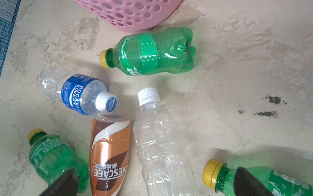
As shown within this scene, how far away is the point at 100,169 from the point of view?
0.757 feet

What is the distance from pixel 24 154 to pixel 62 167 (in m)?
0.214

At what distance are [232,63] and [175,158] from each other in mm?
140

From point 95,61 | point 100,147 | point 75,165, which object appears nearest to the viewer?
point 100,147

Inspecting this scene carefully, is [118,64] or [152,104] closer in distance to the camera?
[152,104]

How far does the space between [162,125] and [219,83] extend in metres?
0.098

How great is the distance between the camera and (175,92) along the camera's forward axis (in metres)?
0.259

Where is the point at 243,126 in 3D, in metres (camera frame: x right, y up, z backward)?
(0.109, -0.033, -0.212)

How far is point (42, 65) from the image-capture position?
43.9cm

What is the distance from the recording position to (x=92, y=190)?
24.4cm

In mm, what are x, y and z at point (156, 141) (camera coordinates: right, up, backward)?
(0, -46, -198)

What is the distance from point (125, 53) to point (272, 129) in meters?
0.207

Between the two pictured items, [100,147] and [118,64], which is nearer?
[100,147]

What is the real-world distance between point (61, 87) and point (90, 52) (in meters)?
0.109

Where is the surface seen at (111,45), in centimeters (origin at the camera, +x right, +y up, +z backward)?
(-9.4, 10.2, -33.7)

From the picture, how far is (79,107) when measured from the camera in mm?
271

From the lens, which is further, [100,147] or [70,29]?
[70,29]

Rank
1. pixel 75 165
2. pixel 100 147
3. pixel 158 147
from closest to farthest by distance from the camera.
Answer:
pixel 158 147 < pixel 100 147 < pixel 75 165

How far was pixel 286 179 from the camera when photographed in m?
0.158

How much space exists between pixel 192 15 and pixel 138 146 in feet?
0.677

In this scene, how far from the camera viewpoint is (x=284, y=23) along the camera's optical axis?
0.681 feet

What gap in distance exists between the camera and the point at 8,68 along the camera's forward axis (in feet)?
1.711

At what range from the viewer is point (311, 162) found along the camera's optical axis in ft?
0.593
